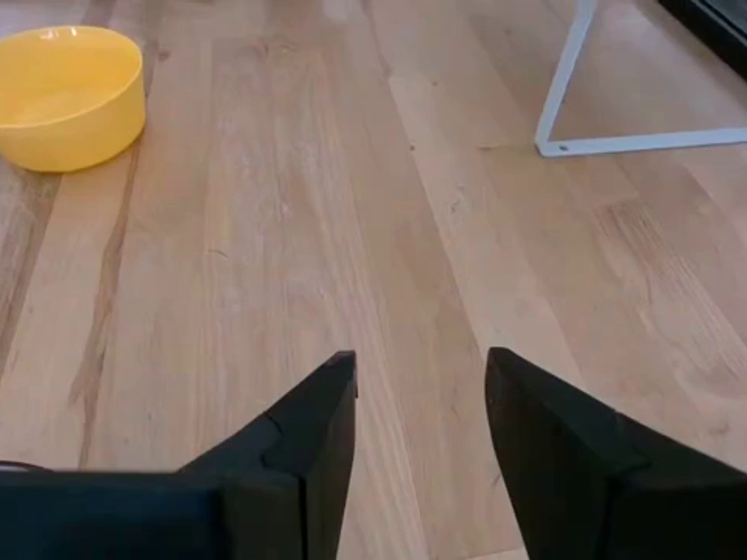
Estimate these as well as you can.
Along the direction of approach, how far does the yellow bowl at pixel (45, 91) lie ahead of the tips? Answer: Roughly 0.301 meters ahead of the tips.
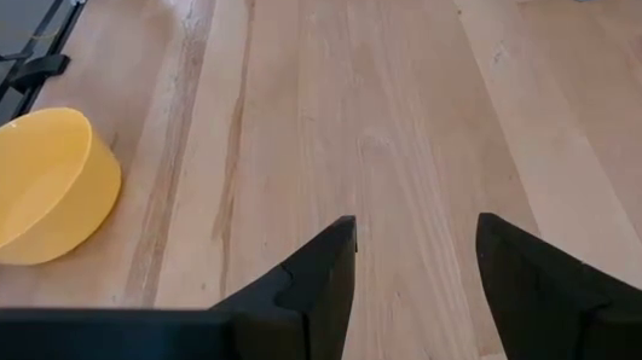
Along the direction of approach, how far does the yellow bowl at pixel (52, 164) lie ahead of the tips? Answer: Roughly 0.198 meters ahead of the tips.
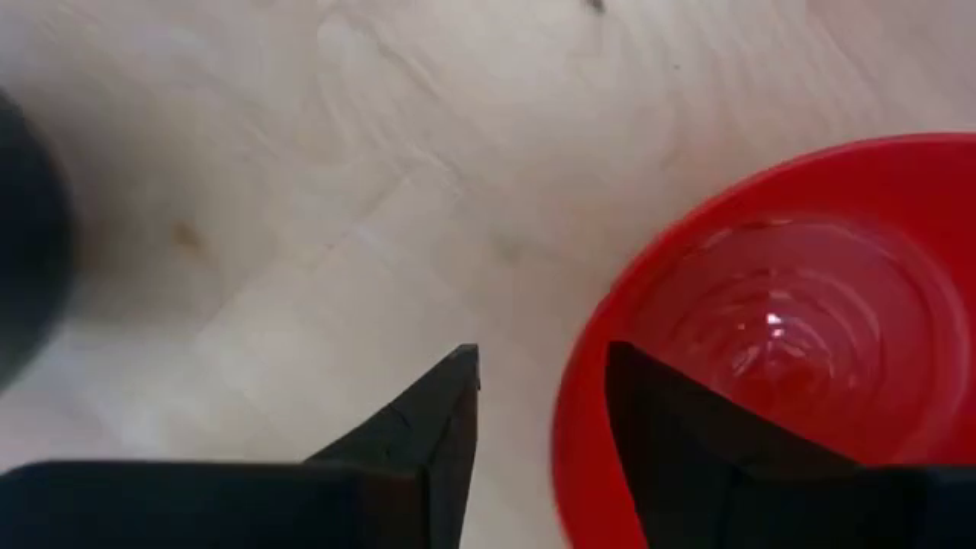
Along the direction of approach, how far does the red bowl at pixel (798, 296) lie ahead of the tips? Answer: Roughly 0.026 meters ahead of the tips.
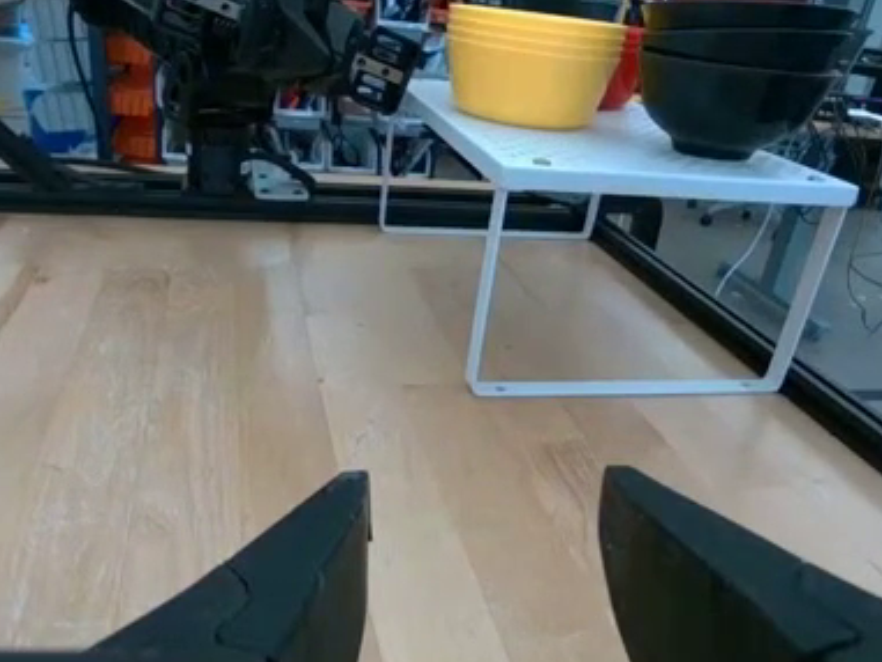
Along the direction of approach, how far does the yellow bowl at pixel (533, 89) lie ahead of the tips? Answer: Roughly 0.404 meters ahead of the tips.
